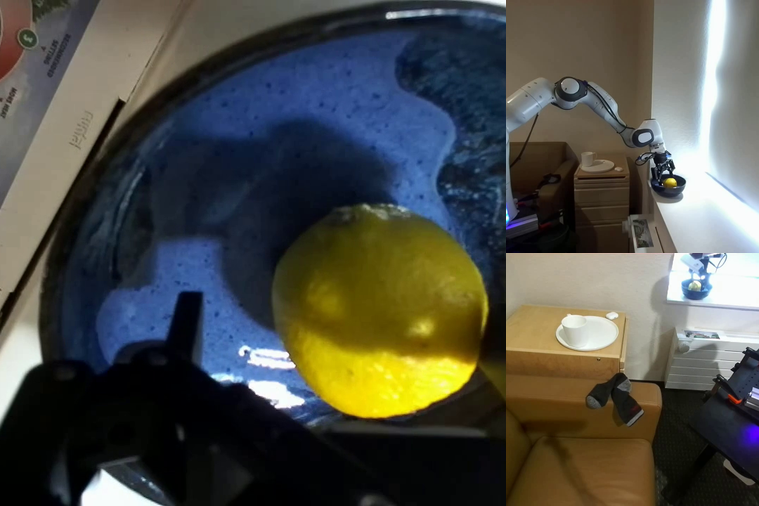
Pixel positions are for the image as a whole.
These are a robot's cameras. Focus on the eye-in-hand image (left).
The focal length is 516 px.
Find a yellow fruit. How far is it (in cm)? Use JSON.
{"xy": [380, 310], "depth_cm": 14.8}
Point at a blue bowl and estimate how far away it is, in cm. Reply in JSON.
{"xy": [254, 105], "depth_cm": 15.4}
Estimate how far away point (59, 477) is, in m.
0.081
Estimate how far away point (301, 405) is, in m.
0.231
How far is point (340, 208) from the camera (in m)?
0.170
